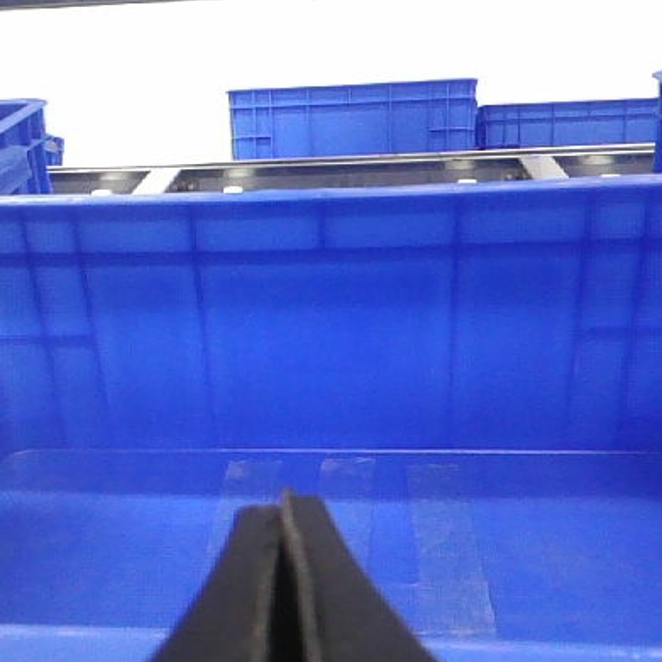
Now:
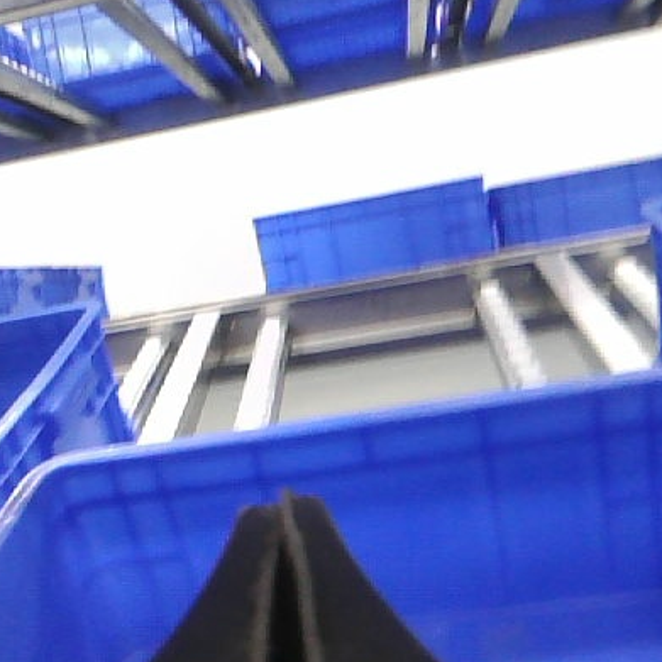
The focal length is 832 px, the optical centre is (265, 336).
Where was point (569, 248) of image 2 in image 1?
[556, 150]
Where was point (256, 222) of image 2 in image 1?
[231, 95]
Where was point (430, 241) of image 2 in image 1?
[412, 143]
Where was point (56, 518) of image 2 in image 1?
out of view
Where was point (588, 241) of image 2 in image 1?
[576, 146]
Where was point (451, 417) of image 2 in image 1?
[422, 202]
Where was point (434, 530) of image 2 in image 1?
[381, 341]
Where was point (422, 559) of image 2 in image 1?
[362, 375]
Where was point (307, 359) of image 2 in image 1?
hidden
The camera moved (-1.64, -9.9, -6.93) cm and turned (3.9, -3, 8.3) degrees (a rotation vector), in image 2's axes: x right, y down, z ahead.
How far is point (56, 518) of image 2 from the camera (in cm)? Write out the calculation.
Same point in image 1: out of view, so can't triangulate
Depth by eye ≈ 53.2 cm
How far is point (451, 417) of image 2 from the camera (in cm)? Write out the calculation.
Same point in image 1: (422, 202)
Lens distortion: small
Without the rotation = (422, 202) rotated by (-3.9, 3, -8.3) degrees = (449, 234)
Shift in y = 234 − 417 = -183 px
Pixels from centre = 234 − 336 = -102 px
Depth = (focal length × move down − pixels from centre × move ahead) ÷ shift = (832 × (-9.9) − (-102) × (-6.93)) ÷ (-183) = (-8236.8 − 706.86) ÷ (-183) = -8943.66 ÷ (-183) = 48.9 cm
